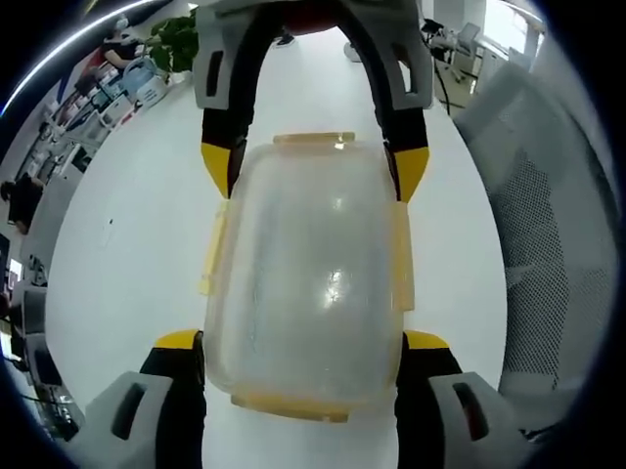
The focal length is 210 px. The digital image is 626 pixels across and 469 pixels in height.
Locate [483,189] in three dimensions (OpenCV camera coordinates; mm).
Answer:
(218, -59, 184)

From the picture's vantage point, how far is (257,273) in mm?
147

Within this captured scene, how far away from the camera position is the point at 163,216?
22.7cm

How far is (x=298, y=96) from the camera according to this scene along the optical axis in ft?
0.95

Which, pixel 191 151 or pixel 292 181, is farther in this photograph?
pixel 191 151

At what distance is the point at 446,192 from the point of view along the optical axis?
188 millimetres

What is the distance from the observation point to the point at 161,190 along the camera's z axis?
0.25 meters

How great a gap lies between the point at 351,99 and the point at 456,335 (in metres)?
0.34

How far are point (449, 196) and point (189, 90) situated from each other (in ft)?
2.22

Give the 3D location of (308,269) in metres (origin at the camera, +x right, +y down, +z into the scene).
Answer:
(0.000, 0.023, 0.146)

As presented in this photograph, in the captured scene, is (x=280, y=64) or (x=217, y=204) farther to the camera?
(x=280, y=64)

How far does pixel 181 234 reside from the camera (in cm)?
21.1

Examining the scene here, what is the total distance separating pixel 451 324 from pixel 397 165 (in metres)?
0.14

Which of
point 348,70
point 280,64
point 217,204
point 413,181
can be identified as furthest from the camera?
point 280,64

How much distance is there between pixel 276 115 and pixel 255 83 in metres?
0.20

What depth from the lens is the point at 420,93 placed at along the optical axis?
0.230ft

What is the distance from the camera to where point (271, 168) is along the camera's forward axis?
0.18 meters
